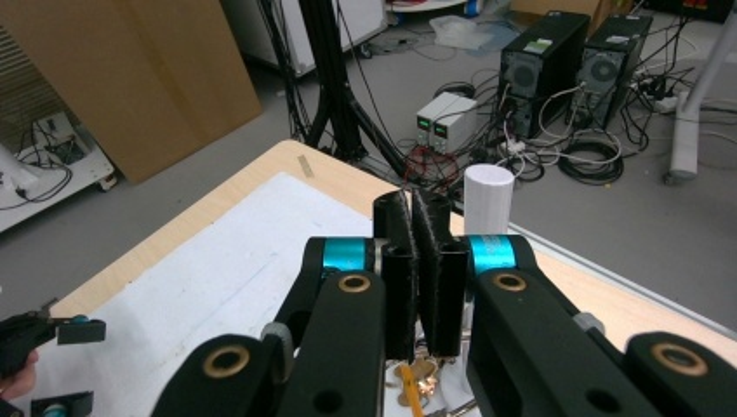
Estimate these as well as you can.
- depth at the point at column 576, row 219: 1.2m
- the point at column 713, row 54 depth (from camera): 1.2m
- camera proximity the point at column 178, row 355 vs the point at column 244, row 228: the point at column 178, row 355
